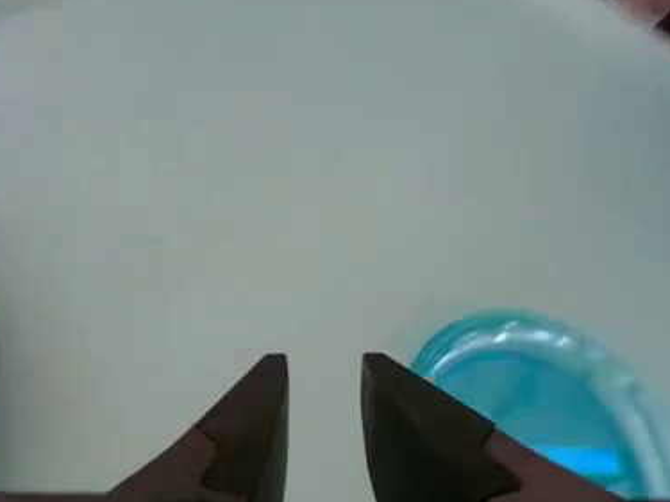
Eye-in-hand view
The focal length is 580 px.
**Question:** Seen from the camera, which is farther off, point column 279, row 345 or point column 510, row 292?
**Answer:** Point column 510, row 292.

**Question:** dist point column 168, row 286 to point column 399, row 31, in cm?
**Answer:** 28.6 cm.

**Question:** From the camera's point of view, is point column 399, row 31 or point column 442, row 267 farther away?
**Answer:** Point column 399, row 31.

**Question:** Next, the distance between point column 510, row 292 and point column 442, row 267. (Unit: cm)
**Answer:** 4.3 cm.

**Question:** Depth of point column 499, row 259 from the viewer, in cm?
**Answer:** 35.7 cm.

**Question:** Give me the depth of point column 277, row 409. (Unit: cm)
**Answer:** 7.9 cm.

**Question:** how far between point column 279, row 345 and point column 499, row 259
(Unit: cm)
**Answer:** 15.2 cm.

